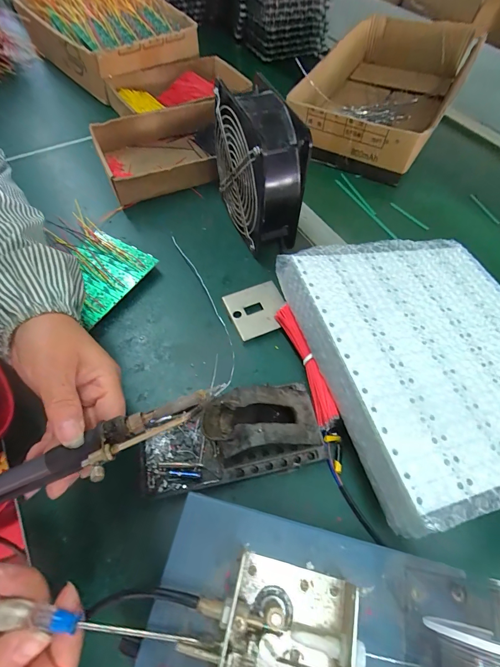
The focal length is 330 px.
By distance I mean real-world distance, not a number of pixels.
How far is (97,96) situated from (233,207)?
0.421 meters

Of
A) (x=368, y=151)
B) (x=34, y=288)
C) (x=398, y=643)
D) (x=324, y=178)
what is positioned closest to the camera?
(x=398, y=643)

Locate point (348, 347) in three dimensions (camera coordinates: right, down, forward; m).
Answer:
(0.083, 0.012, 0.277)

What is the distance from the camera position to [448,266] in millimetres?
368

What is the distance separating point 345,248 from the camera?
35.0cm

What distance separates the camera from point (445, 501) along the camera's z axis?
0.715ft

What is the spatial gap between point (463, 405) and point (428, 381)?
3.1 cm

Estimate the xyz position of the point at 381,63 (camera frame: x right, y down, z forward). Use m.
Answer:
(0.268, -0.549, 0.670)

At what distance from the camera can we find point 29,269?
0.263 meters

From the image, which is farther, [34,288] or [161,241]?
[161,241]

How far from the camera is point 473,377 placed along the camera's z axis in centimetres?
28.2

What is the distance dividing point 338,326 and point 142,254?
0.836ft

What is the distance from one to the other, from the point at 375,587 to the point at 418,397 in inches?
5.32

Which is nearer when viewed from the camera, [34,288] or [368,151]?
[34,288]

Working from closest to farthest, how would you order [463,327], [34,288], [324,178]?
1. [34,288]
2. [463,327]
3. [324,178]

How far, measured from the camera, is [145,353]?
1.152 feet

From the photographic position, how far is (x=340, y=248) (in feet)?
1.139

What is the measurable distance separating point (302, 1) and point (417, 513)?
0.961 m

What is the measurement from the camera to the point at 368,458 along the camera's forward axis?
0.254 meters

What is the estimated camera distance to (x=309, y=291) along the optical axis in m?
0.309

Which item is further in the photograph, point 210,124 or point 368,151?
point 210,124

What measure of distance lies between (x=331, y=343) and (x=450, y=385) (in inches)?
4.07

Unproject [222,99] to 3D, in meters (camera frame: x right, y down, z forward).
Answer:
(-0.030, -0.255, 0.358)
